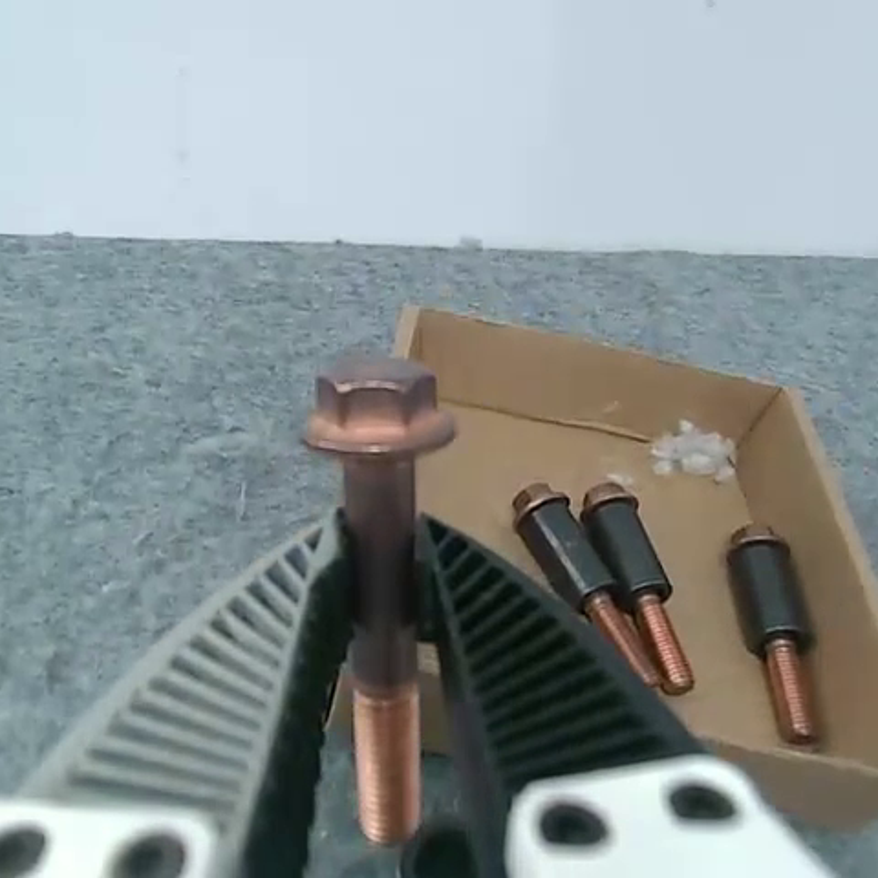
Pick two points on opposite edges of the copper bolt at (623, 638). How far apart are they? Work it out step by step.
Actual size ≈ 3.2 cm
Opposite edges: (589, 595), (660, 684)
Apparent size = sqrt((660 - 589)^2 + (684 - 595)^2) = 114 px
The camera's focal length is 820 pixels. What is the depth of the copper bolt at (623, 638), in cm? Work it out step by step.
Distance = focal length * actual size / apparent size = 820 * 3.2 / 114 = 23.0 cm
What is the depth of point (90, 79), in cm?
33.5
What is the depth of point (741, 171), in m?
0.454
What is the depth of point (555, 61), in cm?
38.3
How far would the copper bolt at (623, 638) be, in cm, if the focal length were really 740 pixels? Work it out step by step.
Distance = focal length * actual size / apparent size = 740 * 3.2 / 114 = 20.8 cm
